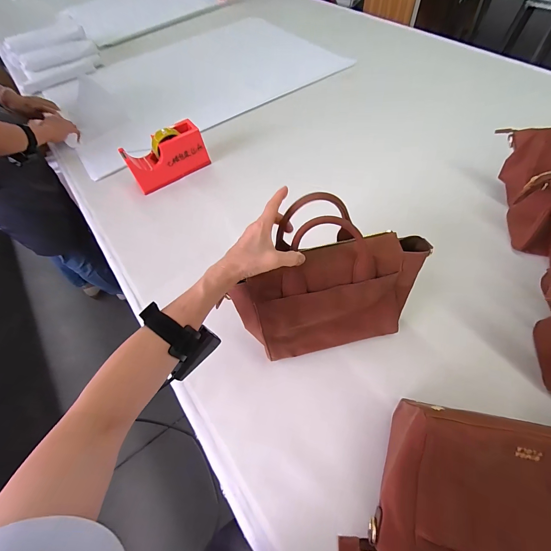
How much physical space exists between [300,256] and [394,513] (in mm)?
340

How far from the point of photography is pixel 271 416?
1.511 feet

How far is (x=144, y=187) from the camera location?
750 millimetres

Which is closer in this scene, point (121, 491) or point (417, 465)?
point (417, 465)

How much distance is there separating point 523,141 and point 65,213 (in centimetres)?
146.9

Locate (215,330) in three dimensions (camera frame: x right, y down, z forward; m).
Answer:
(-0.106, 0.098, 0.494)

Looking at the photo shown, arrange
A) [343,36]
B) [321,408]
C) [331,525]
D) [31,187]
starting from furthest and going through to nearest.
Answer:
[343,36], [31,187], [321,408], [331,525]

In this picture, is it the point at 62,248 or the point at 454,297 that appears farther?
the point at 62,248

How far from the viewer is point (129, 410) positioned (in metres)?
0.266

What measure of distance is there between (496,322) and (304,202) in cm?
43.6

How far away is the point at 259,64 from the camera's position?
4.787ft

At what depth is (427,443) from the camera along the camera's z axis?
337 mm

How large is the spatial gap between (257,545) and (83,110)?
1.292m

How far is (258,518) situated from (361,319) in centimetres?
32.9

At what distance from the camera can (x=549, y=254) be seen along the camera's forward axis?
22.28 inches

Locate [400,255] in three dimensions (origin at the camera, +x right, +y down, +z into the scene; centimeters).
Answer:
(18.6, -3.0, 41.4)

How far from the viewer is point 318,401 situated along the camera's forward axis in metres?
0.474

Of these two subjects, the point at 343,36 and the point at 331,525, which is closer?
the point at 331,525

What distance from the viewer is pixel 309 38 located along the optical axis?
1.449 metres

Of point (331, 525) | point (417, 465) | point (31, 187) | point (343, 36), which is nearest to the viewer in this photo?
point (417, 465)

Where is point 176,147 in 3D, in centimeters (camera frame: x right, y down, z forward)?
(-26.3, -34.1, 74.5)

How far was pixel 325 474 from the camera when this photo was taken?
1.383 feet

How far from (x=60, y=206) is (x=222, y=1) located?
158.4cm
